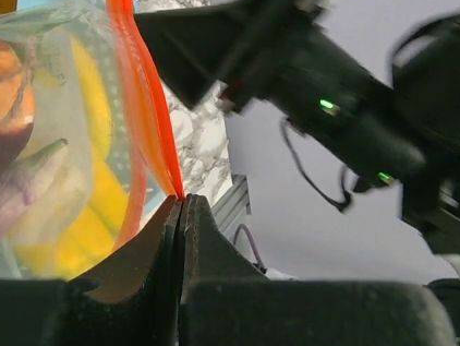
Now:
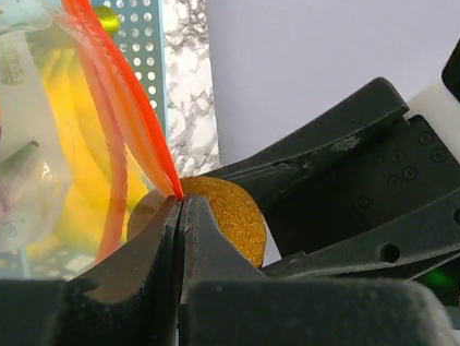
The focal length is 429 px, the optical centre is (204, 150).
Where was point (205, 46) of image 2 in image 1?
hidden
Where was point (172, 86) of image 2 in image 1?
hidden
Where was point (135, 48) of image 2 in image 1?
hidden
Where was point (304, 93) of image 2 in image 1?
hidden
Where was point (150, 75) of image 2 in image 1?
hidden
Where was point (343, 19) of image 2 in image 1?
[348, 18]
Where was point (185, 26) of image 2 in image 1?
hidden
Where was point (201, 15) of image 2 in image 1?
hidden
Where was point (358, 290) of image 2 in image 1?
on the gripper
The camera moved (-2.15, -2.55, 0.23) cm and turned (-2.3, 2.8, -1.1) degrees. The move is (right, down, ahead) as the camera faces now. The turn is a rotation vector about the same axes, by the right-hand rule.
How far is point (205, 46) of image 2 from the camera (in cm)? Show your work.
In image 1: hidden, so can't triangulate
Estimated depth ~ 73.4 cm
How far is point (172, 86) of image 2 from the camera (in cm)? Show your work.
In image 1: hidden, so can't triangulate
Estimated depth ~ 64.0 cm
